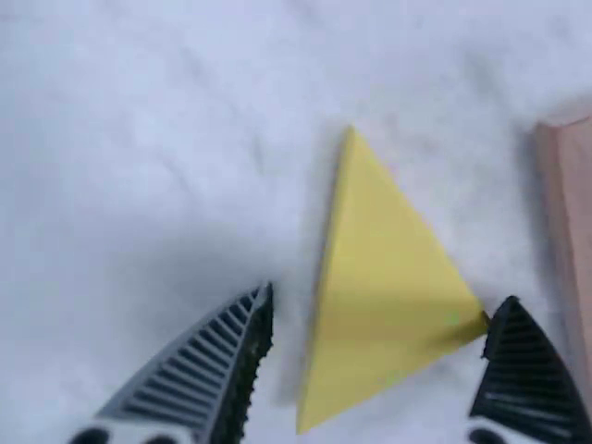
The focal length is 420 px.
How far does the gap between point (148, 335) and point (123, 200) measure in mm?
47

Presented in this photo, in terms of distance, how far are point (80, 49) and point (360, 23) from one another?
0.200ft

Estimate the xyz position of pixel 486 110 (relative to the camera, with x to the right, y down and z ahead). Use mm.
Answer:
(44, -26, 98)

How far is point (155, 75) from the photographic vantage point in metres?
0.094

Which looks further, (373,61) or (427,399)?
(427,399)

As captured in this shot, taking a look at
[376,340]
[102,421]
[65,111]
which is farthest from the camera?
[376,340]

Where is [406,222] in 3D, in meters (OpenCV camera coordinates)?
(0.028, 0.000, 0.106)

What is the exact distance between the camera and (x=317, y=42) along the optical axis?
9.0cm

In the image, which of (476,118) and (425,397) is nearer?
(476,118)

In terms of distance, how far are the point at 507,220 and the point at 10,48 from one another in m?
0.126

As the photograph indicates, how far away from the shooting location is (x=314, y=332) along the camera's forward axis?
123 millimetres

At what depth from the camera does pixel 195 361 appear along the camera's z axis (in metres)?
0.093

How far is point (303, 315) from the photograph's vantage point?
0.416ft

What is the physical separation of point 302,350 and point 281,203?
5.2cm

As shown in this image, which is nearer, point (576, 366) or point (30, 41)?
point (30, 41)

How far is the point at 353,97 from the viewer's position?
0.315ft

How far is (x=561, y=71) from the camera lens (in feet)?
0.305

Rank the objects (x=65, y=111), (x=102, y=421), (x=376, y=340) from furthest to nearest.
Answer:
(x=376, y=340), (x=65, y=111), (x=102, y=421)

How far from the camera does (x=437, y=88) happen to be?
3.75 inches

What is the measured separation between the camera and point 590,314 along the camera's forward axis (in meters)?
0.111

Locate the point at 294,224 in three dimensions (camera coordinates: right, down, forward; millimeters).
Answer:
(0, 1, 112)

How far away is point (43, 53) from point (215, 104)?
3.9cm

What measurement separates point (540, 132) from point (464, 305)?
4.8 cm
